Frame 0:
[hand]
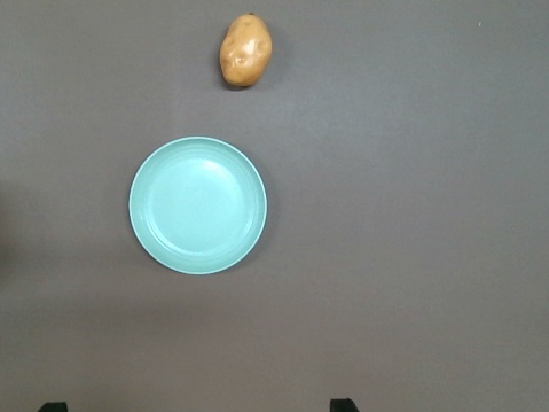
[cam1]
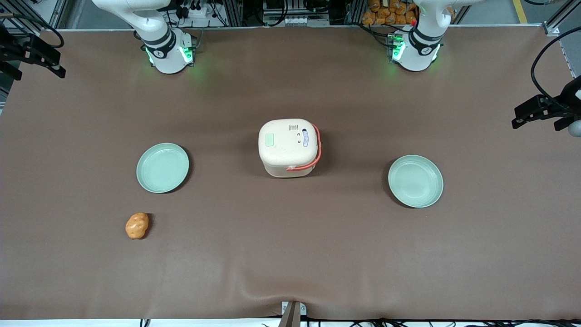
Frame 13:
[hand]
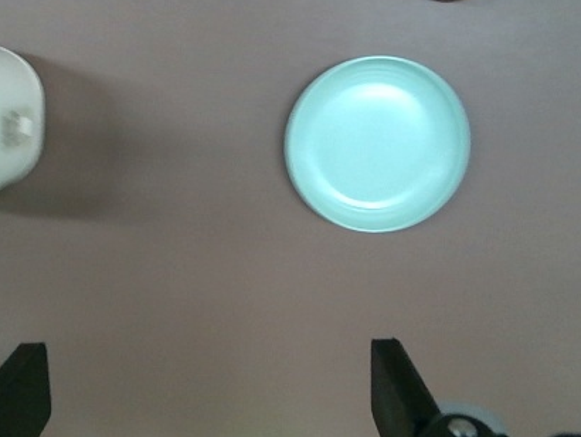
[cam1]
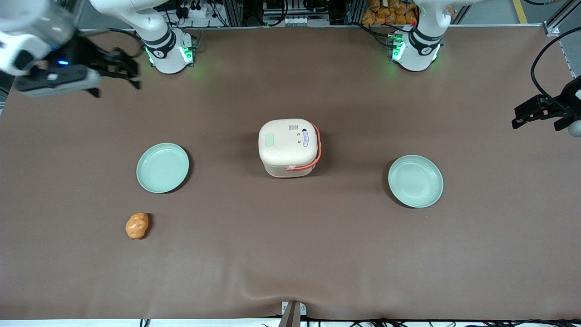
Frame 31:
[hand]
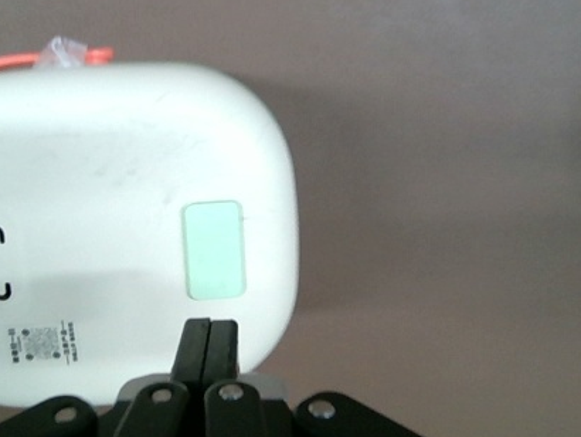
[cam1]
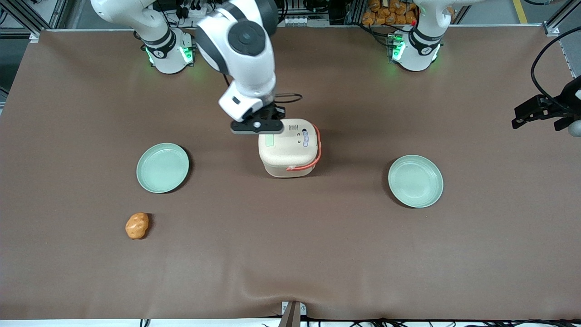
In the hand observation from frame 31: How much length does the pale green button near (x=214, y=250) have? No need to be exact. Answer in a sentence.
In the real world, the longest dimension of the pale green button near (x=214, y=250) is about 4 centimetres.
